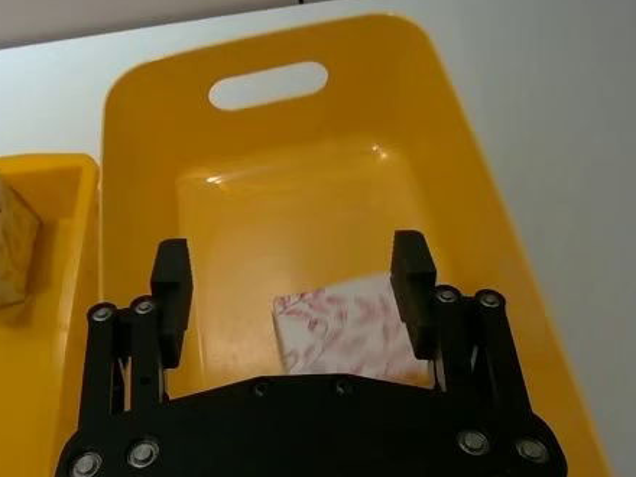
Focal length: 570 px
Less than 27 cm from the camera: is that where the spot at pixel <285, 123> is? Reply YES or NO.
NO

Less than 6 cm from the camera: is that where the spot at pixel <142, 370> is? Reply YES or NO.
NO

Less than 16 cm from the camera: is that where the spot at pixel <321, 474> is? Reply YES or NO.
YES

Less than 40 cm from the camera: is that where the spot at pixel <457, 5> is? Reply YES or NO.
NO

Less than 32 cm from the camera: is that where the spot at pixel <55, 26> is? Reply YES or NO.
NO

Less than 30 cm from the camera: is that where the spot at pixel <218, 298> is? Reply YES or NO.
NO

